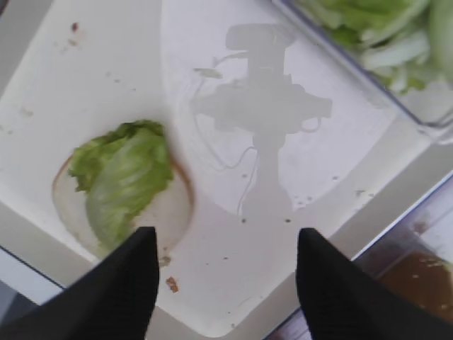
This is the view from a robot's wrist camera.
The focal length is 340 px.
Is the gripper going to be short of the lettuce at (x=122, y=168) even after moving 5.2 inches in the direction it points? Format: JSON
Answer:
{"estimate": false}
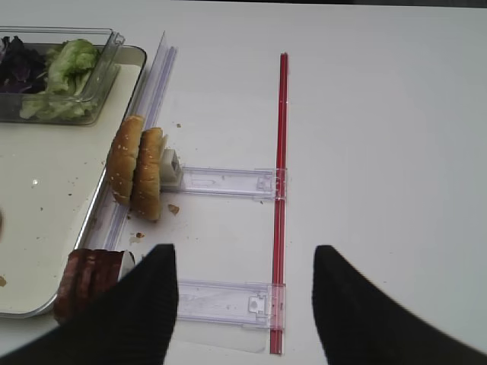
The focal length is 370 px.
Is the gripper going to be short of the tray at (x=51, y=185) even after moving 20 inches in the direction it points? Format: JSON
Answer:
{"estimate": false}
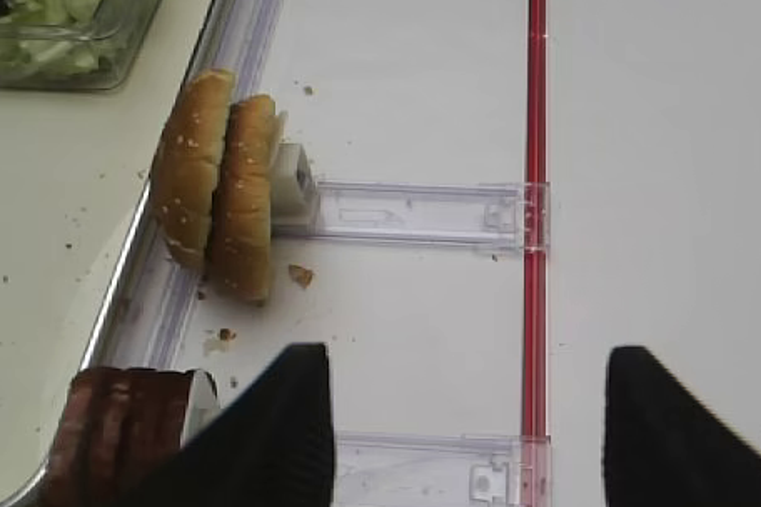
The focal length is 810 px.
Is the gripper going to be short of the tray at (x=37, y=174) even after moving 16 inches in the direction it points? Format: JSON
Answer:
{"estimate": false}
